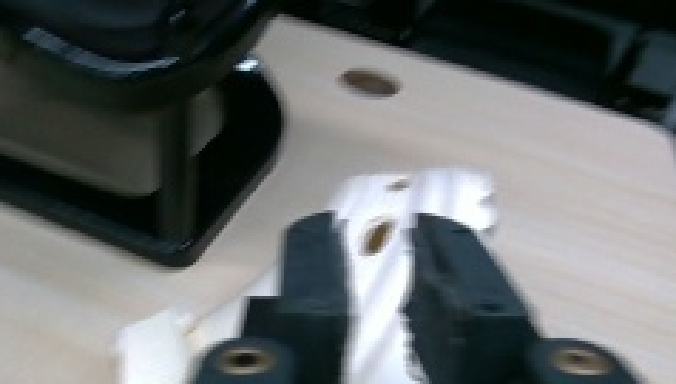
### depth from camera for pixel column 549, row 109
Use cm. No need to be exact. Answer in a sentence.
Looking through the camera, pixel column 549, row 109 is about 53 cm away.

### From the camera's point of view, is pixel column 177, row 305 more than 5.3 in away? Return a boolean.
true

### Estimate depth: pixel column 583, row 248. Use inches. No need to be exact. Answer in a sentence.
The distance between the lens and pixel column 583, row 248 is 15 in.

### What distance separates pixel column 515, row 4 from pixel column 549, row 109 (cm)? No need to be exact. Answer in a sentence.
A straight line from pixel column 515, row 4 to pixel column 549, row 109 would be 106 cm long.

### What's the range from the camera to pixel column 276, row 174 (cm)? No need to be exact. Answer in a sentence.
Relative to the camera, pixel column 276, row 174 sits at a depth of 38 cm.

